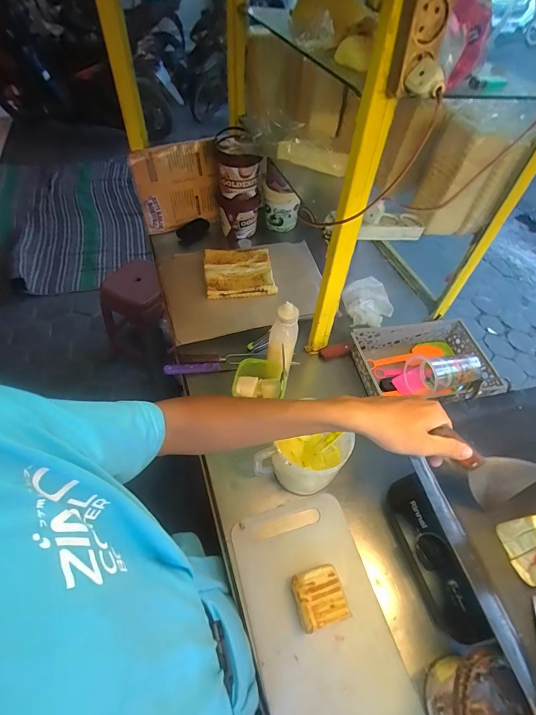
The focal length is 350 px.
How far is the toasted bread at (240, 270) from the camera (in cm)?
90.4
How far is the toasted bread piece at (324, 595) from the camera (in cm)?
52.2
